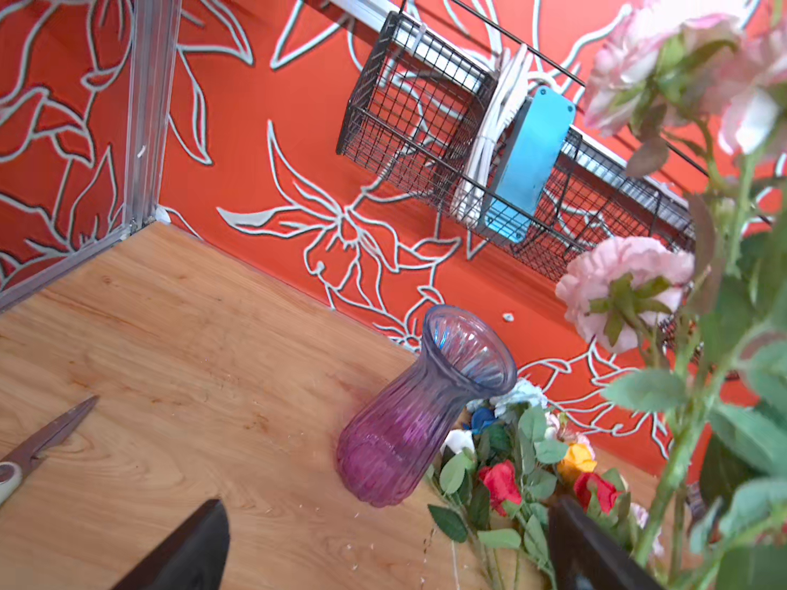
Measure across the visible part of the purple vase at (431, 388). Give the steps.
Real span ≈ 22.7 cm
Opposite edges: (343, 481), (490, 328)
Apparent span = sqrt((490 - 343)^2 + (481 - 328)^2) = 212 px
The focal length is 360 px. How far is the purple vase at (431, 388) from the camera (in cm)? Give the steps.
Distance from the camera = focal length * real span / apparent span = 360 * 22.7 / 212 = 38.5 cm
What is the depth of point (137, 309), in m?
0.457
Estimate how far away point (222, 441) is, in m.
0.393
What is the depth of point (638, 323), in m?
0.206
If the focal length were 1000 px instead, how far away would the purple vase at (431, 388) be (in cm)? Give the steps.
Distance from the camera = focal length * real span / apparent span = 1000 * 22.7 / 212 = 107.1 cm
